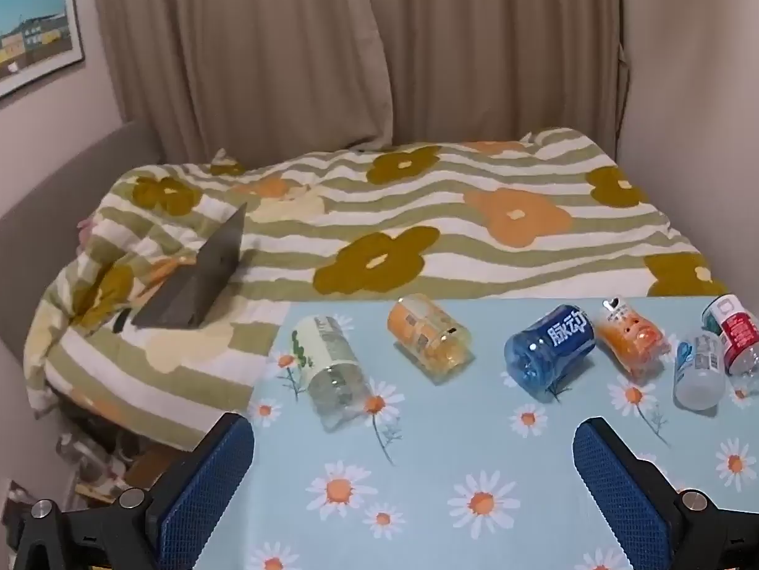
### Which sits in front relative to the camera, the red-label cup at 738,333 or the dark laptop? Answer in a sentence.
The red-label cup is closest.

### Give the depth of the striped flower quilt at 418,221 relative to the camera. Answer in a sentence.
Its depth is about 95.1 cm.

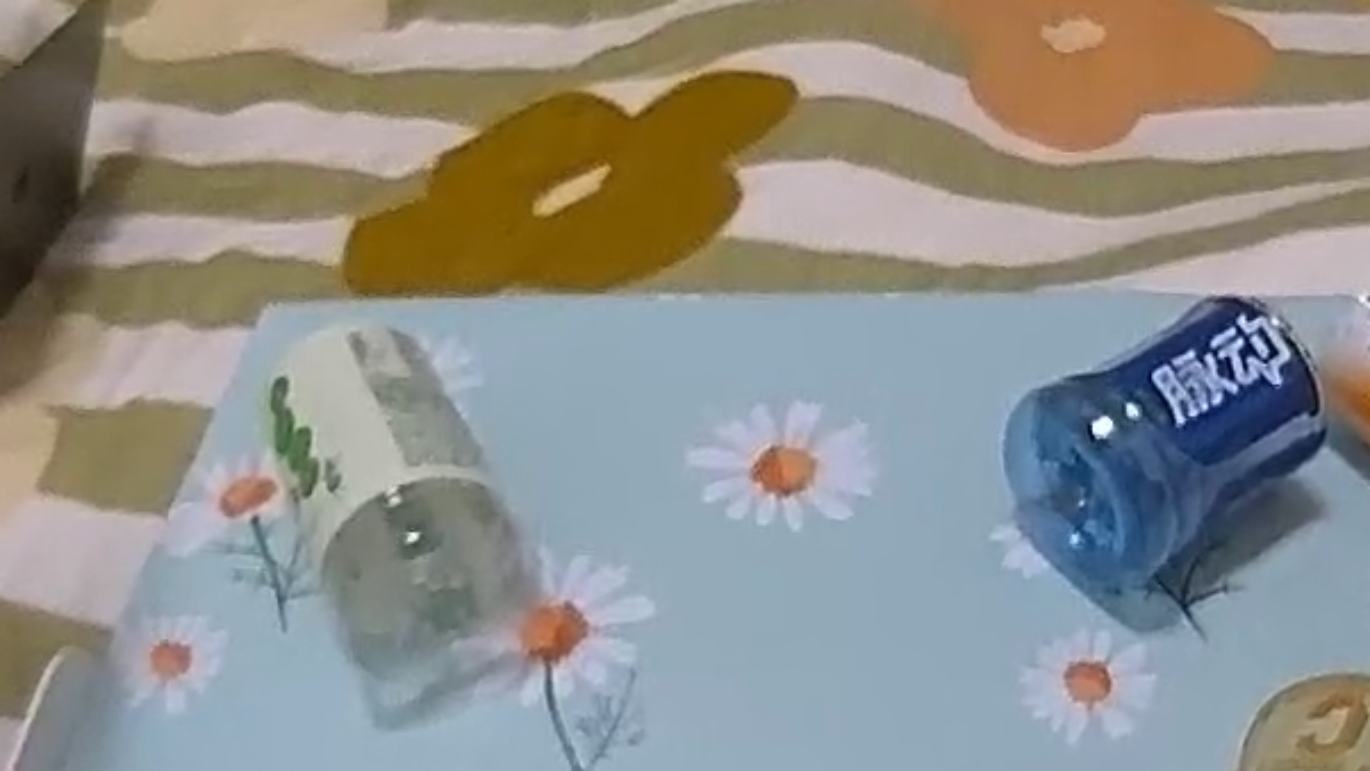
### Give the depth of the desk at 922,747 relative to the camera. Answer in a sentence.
Its depth is about 39.0 cm.

